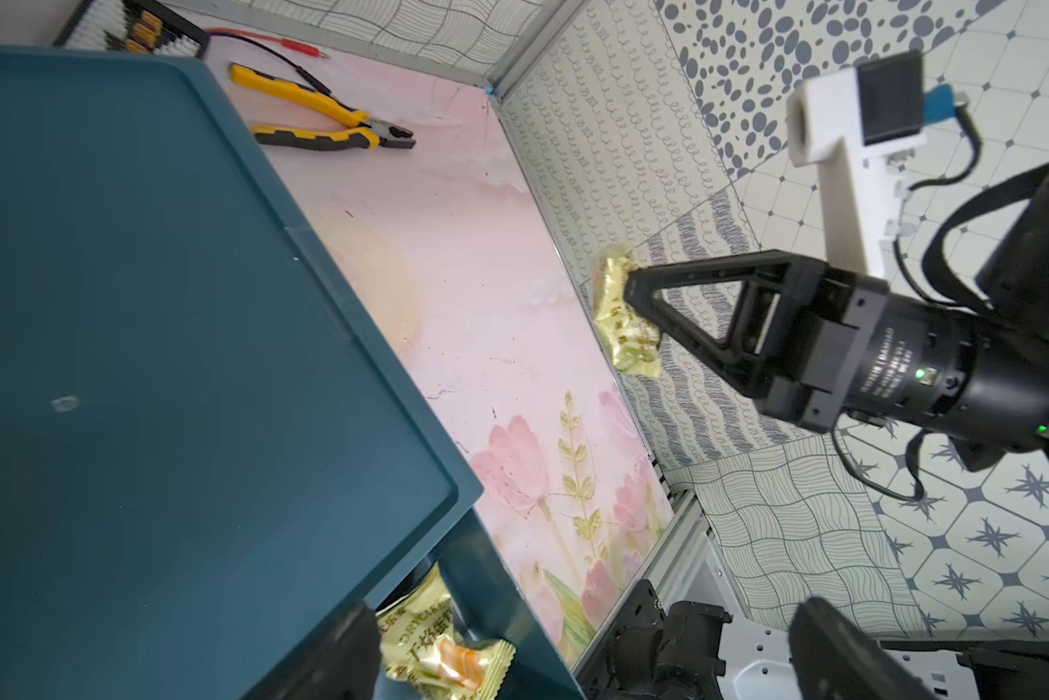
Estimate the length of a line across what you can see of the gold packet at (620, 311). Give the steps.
Real size ≈ 6.3 cm
Edge pixels: (601, 253), (642, 375)
Size in pixels = √((642 - 601)² + (375 - 253)²) = 129 px
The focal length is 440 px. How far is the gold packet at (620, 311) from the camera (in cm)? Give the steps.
Distance from the camera = focal length · real size / size in pixels = 440 · 6.3 / 129 = 21.5 cm
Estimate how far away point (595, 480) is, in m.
0.601
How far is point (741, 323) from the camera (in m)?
0.216
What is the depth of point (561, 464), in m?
0.564
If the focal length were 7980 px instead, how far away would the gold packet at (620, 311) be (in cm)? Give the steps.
Distance from the camera = focal length · real size / size in pixels = 7980 · 6.3 / 129 = 389.7 cm
